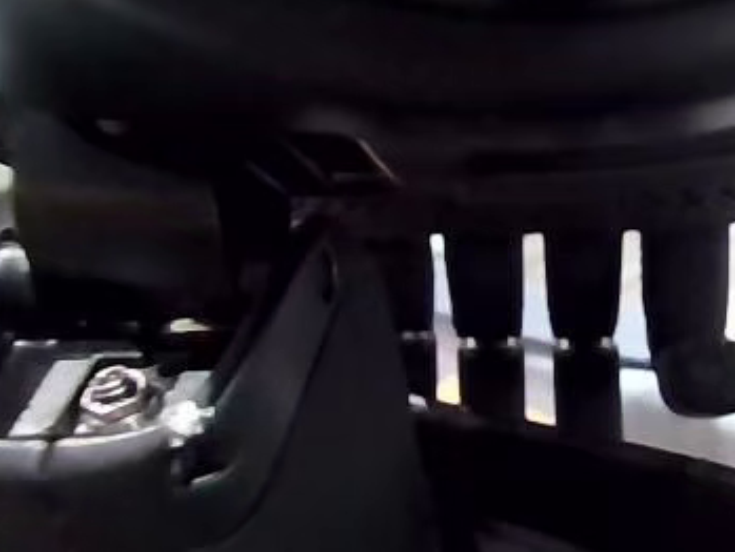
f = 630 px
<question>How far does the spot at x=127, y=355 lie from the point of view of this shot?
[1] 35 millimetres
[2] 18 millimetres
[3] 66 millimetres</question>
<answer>3</answer>
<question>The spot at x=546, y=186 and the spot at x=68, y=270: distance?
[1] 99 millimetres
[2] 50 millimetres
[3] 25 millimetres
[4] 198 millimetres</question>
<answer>2</answer>
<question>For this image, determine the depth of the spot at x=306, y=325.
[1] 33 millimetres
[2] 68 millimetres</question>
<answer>2</answer>
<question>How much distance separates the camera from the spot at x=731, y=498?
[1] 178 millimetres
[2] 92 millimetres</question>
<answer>2</answer>
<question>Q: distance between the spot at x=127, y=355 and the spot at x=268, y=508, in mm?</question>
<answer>20 millimetres</answer>
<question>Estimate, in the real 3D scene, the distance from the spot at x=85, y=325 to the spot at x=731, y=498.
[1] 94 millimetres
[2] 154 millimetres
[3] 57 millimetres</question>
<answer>1</answer>
